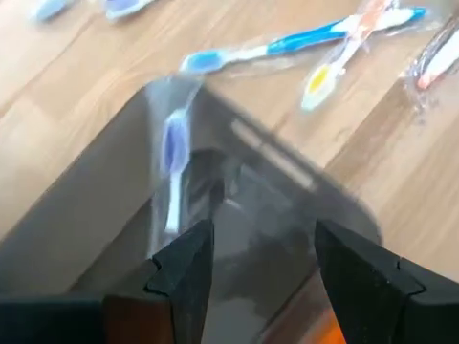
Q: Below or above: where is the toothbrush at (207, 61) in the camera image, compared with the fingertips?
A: above
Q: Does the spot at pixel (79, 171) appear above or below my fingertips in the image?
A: above
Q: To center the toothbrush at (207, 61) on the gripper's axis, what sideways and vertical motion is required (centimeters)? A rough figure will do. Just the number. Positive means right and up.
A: (-3, 6)
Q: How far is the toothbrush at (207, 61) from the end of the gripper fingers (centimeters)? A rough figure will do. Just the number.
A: 18
